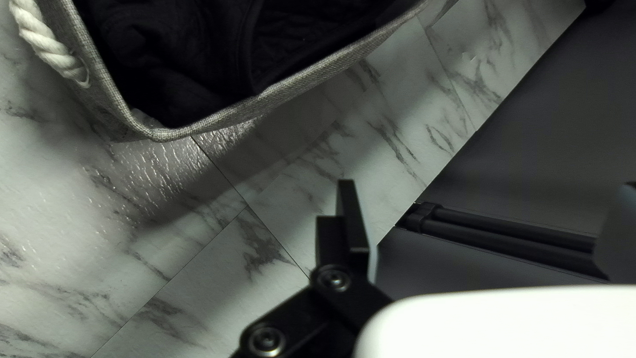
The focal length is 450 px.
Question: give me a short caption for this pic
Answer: gripper above a marble-look floor

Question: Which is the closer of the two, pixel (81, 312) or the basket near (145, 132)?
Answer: The basket near (145, 132).

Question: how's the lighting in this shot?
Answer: it's pretty dim and uneven, with dark shadows and a brighter patch of floor on the left.

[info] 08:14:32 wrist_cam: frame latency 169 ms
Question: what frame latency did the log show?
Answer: 169 ms

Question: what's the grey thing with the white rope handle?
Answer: it's a fabric basket with dark cloth inside.

